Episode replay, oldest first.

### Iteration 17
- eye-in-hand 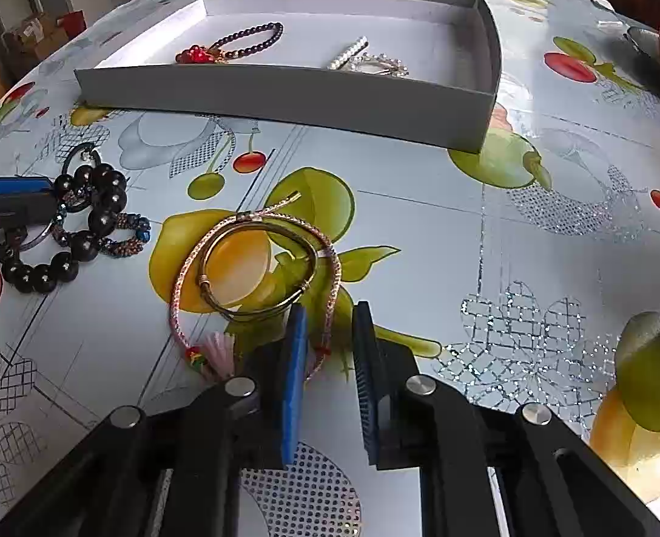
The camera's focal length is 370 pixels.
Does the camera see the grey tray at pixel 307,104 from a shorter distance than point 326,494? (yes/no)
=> no
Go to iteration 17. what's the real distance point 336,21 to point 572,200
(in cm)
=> roughly 25.7 cm
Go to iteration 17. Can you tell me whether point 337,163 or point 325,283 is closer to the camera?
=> point 325,283

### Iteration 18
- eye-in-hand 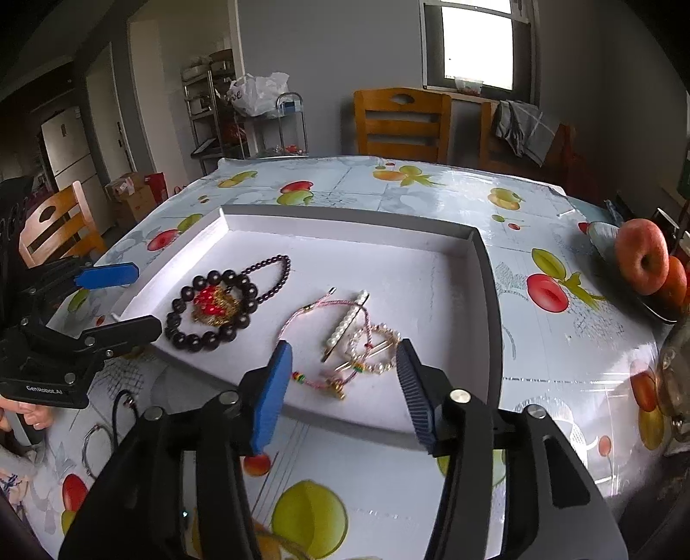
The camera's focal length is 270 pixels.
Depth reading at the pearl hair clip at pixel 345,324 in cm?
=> roughly 19.1 cm

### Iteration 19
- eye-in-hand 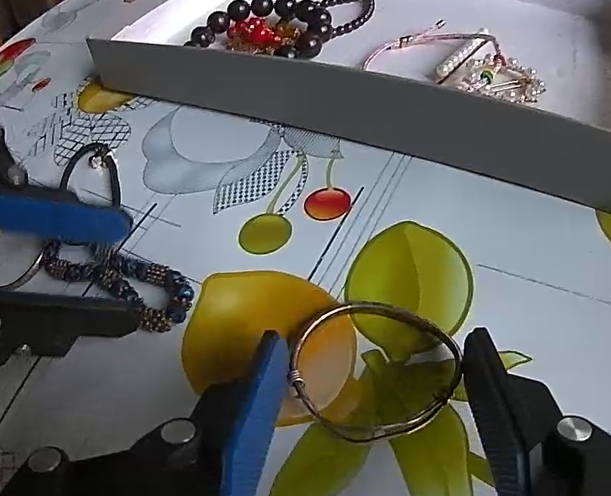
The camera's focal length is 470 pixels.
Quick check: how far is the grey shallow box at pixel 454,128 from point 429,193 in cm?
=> roughly 2.7 cm
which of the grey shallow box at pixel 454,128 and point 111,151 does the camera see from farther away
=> point 111,151
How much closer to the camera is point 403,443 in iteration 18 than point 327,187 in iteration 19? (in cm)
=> 5.2 cm
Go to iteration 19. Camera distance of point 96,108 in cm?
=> roughly 25.2 cm
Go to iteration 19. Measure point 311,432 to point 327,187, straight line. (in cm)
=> roughly 9.5 cm
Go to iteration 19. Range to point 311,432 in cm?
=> roughly 12.4 cm
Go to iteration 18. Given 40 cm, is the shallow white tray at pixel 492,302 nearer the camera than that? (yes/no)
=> yes
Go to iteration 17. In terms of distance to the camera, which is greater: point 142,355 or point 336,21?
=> point 336,21
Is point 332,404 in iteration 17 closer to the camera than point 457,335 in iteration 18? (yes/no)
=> yes
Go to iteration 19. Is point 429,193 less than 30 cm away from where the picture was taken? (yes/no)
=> yes
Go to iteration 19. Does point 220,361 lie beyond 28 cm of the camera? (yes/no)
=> no
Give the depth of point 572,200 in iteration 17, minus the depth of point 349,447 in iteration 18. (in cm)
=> 2.8 cm
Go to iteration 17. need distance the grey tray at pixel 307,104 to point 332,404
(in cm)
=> roughly 14.9 cm
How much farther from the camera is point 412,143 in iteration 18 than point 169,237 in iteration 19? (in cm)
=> 87.7 cm
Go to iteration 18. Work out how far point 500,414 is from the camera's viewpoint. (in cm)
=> roughly 7.0 cm
